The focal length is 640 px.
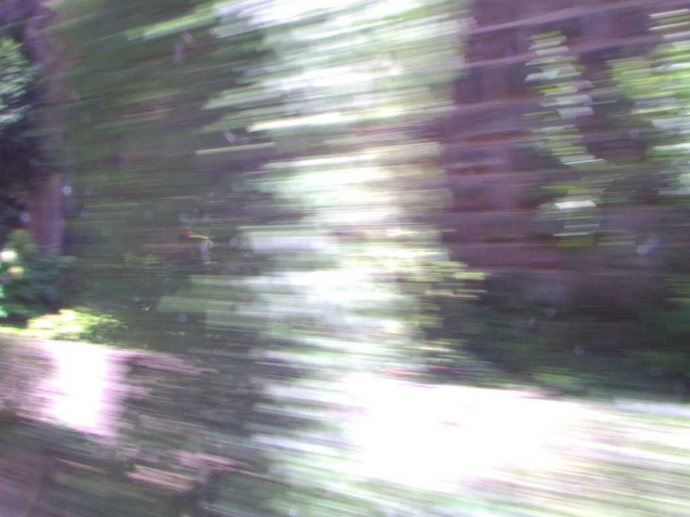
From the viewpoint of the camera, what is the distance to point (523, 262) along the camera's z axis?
25.4ft

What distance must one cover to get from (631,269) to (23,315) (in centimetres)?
872

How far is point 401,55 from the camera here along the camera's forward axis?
2.15 metres

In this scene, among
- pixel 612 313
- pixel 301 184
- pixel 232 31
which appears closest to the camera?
pixel 232 31

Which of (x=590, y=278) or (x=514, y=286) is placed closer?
(x=590, y=278)

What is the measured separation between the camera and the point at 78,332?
7.99 meters

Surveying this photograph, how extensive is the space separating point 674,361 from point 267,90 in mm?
4883

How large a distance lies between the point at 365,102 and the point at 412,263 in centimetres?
57

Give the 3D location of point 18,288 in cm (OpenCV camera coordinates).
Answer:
(-518, 46, 984)

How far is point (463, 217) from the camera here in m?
8.06

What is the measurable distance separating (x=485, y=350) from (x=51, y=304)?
8179 millimetres

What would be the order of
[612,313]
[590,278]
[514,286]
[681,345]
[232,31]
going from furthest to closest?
[514,286] → [612,313] → [590,278] → [681,345] → [232,31]

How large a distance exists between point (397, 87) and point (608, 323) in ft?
19.1

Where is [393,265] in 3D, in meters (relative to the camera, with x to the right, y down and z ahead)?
(0.19, 0.02, 2.56)

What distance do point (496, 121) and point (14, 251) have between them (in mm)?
7743

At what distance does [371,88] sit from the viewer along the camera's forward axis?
201cm

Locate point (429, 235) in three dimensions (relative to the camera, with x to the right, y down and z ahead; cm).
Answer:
(107, -29, 824)

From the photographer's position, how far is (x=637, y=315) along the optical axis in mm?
7194

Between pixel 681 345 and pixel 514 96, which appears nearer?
pixel 681 345

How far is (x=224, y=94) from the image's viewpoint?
2.02 meters

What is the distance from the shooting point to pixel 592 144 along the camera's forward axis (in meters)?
7.35

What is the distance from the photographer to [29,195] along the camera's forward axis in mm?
11240

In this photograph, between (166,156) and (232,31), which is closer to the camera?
(232,31)
